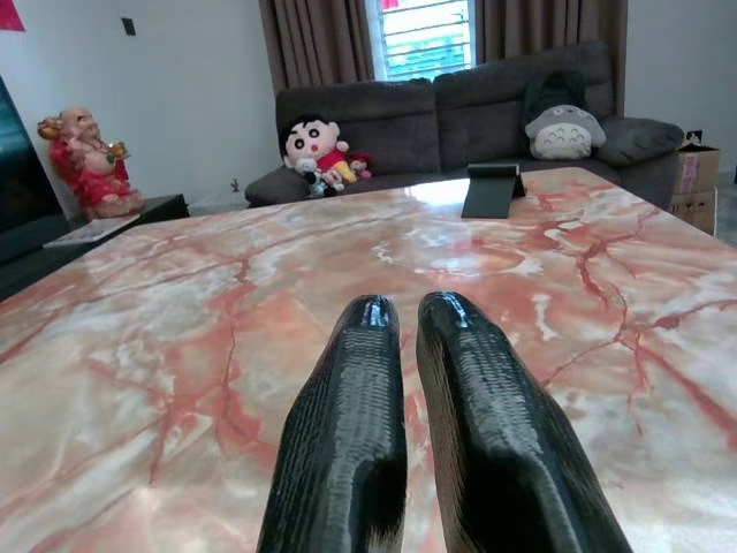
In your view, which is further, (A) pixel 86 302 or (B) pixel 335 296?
(A) pixel 86 302

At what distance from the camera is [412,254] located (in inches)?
21.76

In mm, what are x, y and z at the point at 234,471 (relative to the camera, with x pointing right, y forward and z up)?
(-81, 275, -115)

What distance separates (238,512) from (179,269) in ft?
1.475

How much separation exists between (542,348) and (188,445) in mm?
254

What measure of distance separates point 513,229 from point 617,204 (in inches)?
6.17

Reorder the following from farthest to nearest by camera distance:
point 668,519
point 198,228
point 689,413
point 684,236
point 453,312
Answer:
point 198,228 → point 684,236 → point 689,413 → point 668,519 → point 453,312

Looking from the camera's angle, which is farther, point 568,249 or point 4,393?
point 568,249

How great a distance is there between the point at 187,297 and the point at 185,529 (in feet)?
1.082

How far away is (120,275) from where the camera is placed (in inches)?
25.51

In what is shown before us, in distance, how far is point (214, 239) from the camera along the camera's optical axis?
746 mm

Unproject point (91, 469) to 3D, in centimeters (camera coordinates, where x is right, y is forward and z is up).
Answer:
(-17.8, 29.6, -12.3)

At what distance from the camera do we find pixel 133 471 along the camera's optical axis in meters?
0.288

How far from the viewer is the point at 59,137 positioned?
5.296 feet

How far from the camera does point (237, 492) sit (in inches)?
10.25

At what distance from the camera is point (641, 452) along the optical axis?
245 mm

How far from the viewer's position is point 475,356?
0.069 meters

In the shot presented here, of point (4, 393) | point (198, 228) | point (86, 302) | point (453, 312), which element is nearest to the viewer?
point (453, 312)

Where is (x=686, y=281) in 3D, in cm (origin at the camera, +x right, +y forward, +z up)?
(27.3, 40.0, -0.4)

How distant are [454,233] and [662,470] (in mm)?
394

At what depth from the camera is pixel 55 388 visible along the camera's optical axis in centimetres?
39.2

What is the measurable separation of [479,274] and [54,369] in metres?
0.410
